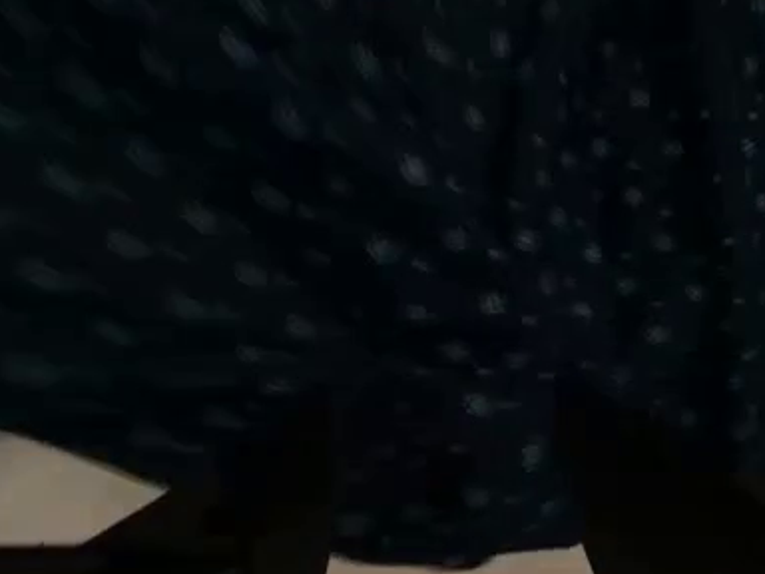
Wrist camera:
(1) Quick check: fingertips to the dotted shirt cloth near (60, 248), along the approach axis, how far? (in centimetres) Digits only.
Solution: 1.9
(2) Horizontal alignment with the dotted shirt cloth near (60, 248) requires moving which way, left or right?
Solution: left
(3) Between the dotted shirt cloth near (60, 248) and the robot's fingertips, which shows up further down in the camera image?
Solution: the robot's fingertips
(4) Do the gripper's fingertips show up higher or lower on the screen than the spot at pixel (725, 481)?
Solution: higher
